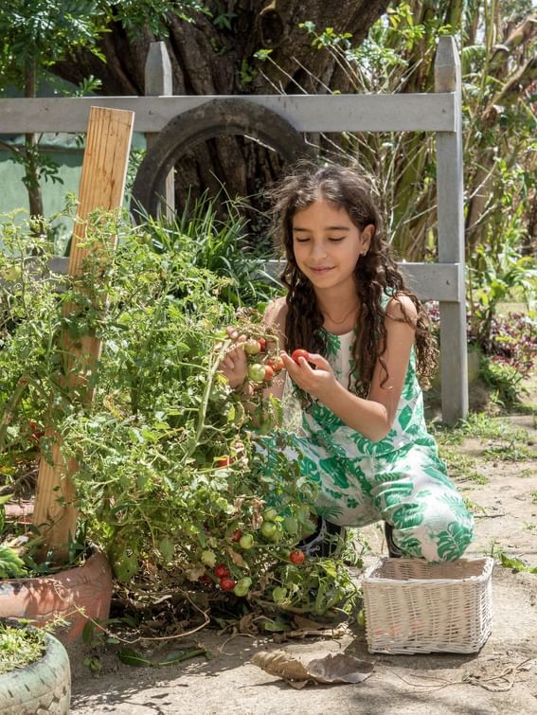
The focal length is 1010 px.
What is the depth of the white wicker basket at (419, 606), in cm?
266.2
